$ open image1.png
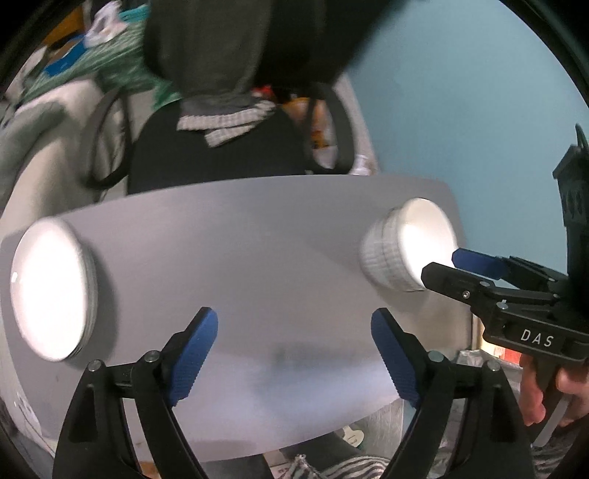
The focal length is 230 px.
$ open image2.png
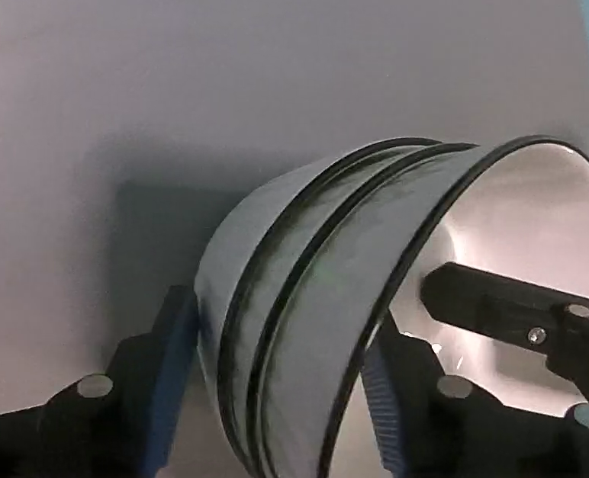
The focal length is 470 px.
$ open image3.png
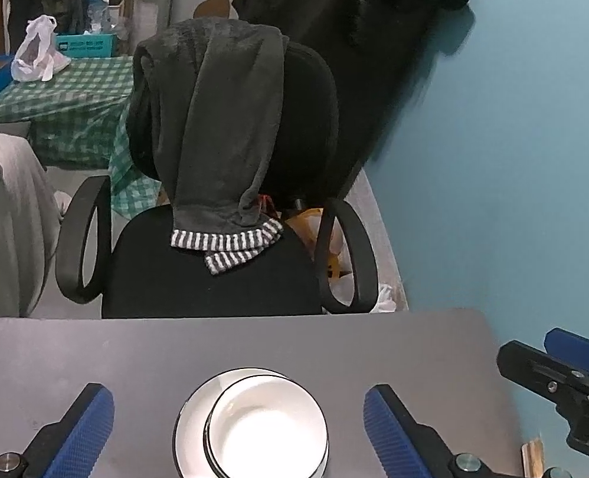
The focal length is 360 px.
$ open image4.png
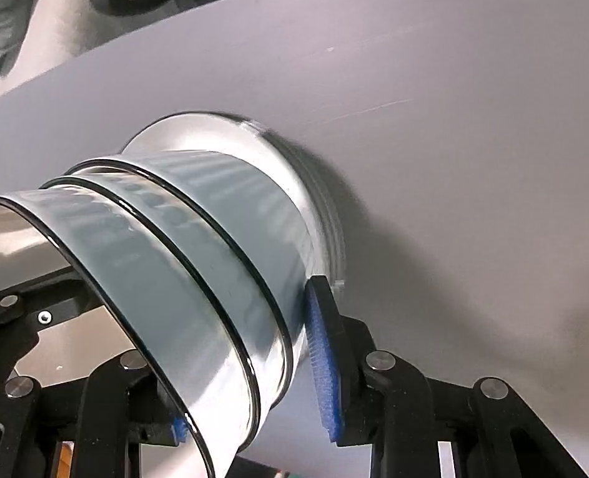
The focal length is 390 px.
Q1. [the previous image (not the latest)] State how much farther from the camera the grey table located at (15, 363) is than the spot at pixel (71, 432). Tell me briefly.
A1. 0.254m.

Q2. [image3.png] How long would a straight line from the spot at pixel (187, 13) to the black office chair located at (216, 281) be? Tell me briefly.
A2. About 2.363m.

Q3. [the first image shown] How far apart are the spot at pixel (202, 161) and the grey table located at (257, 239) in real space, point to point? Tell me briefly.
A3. Around 0.342m, point to point.

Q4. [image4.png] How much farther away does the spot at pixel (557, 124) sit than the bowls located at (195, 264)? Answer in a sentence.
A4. That's about 0.062m.

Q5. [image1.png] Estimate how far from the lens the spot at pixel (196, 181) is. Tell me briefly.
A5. Estimated at 0.471m.

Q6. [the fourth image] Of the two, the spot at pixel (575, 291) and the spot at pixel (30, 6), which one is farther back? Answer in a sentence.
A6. The spot at pixel (30, 6) is deeper.

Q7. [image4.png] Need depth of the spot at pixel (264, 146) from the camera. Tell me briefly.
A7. 0.177m from the camera.

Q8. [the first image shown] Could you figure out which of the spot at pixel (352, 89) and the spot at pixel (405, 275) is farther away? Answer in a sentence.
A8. The spot at pixel (352, 89) is deeper.

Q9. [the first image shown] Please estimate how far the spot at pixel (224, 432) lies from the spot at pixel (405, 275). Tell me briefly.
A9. 0.295m or so.

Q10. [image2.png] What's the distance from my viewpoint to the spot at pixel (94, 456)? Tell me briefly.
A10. 0.065m from the camera.

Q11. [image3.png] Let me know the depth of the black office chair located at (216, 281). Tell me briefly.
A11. Looks like 0.757m.

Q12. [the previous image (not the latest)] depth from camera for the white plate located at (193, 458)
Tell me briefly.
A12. Roughly 0.302m from the viewpoint.

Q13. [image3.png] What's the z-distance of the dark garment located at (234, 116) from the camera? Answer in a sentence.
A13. That's 0.712m.

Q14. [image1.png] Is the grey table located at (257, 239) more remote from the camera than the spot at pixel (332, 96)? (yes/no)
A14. no

